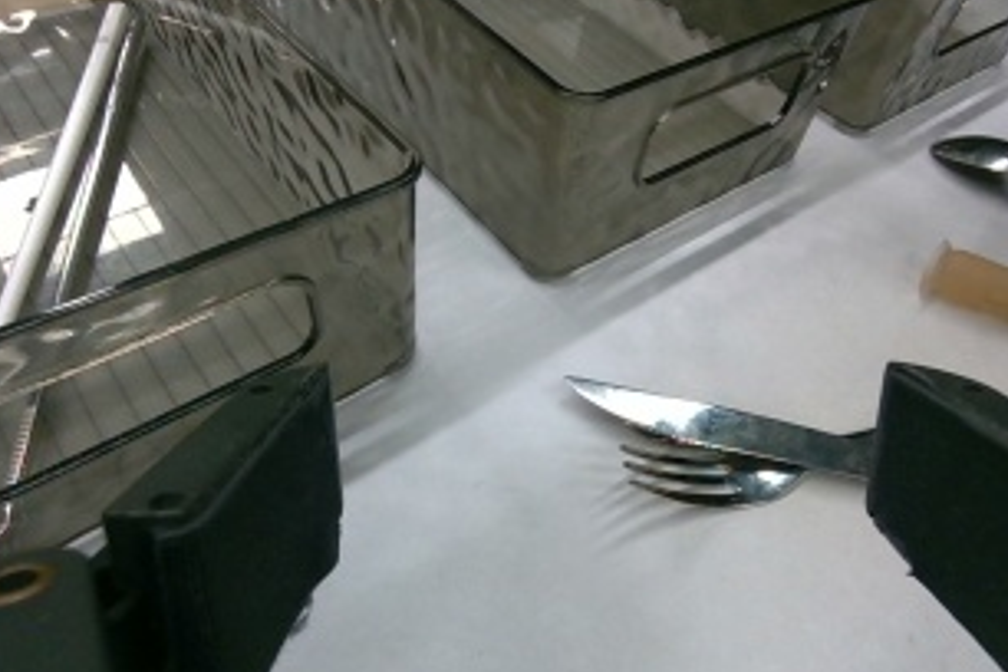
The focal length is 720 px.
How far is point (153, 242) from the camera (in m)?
0.244
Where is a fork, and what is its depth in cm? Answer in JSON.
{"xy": [703, 476], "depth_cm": 21.3}
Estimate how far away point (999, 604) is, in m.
0.076
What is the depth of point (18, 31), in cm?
30.6
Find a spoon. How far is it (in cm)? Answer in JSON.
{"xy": [980, 156], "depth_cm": 32.9}
